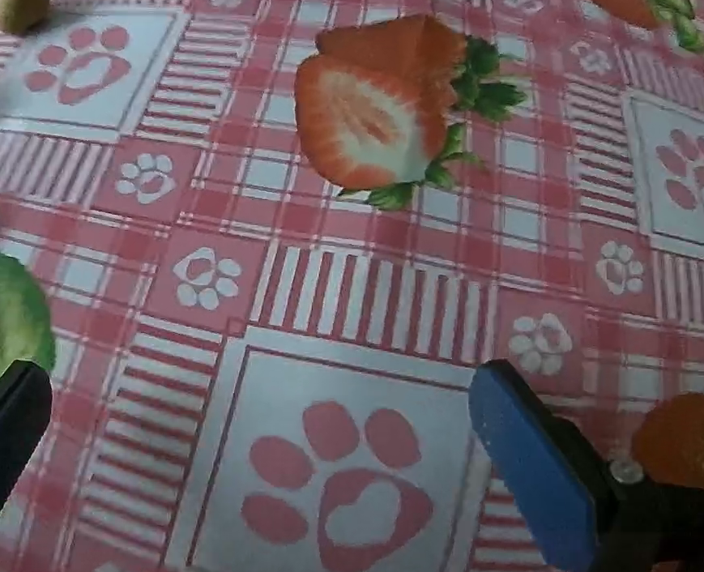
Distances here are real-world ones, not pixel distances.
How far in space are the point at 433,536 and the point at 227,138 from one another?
132 mm

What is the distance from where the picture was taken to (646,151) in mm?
164

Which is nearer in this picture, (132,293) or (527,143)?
(132,293)

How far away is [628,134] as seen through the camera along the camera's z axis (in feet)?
0.541

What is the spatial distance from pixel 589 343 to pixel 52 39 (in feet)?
0.760

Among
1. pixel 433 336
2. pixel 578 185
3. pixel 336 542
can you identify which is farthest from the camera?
pixel 578 185

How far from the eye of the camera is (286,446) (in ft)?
0.396

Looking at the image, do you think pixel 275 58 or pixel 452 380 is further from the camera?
pixel 275 58

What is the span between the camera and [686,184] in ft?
0.527

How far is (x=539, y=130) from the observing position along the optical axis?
6.32 inches

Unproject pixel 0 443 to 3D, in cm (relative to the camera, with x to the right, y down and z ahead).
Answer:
(-6.5, 3.3, 7.5)

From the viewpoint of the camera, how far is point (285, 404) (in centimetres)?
12.5

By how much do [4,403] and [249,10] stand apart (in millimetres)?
165

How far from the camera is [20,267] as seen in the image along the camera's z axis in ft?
0.425

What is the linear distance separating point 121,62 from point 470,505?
188 mm

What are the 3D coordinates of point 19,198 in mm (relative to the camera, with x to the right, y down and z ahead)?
(-110, -27, 137)

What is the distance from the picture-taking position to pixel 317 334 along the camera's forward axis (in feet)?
0.431

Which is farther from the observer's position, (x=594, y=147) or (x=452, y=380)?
(x=594, y=147)

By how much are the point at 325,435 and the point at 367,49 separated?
0.132 meters

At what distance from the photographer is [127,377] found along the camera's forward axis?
123mm

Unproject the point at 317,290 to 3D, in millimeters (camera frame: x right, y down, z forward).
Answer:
(-9, 1, 135)

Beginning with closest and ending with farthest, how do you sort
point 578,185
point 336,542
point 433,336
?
point 336,542
point 433,336
point 578,185

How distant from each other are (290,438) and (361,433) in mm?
18
